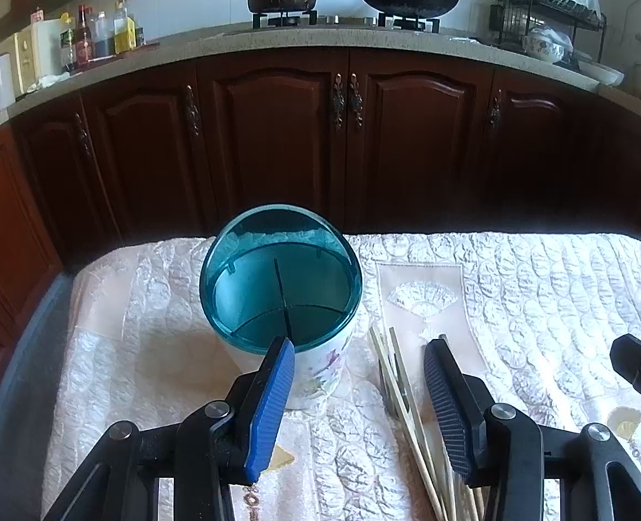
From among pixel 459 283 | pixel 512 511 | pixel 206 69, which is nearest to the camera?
pixel 512 511

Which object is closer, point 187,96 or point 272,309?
point 272,309

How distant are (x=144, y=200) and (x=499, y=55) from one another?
1.148 metres

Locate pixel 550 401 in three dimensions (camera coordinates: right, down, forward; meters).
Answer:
(0.231, 0.144, 0.262)

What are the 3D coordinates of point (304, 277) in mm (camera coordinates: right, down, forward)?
(-14, 14, 288)

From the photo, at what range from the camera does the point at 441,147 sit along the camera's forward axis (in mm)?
897

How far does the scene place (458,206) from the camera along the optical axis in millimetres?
1025

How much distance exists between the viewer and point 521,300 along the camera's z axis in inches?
13.90

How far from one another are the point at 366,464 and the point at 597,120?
1.156 meters

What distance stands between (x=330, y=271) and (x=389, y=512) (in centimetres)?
20.4

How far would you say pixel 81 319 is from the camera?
315 mm

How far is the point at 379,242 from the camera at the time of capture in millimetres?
384

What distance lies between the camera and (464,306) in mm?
356

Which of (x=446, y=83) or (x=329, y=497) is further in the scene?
(x=446, y=83)

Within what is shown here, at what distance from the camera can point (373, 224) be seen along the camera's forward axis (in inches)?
42.22

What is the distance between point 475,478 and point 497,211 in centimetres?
114.5

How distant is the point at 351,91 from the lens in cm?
79.8

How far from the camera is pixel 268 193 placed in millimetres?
994

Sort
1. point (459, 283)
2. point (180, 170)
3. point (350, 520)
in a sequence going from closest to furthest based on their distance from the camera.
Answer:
1. point (350, 520)
2. point (459, 283)
3. point (180, 170)

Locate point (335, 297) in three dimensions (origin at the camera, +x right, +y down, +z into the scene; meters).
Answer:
(0.011, 0.029, 0.264)

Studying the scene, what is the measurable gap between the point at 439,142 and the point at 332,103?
1.071 feet

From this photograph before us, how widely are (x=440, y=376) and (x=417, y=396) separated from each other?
8.53 inches

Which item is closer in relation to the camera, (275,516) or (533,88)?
(275,516)
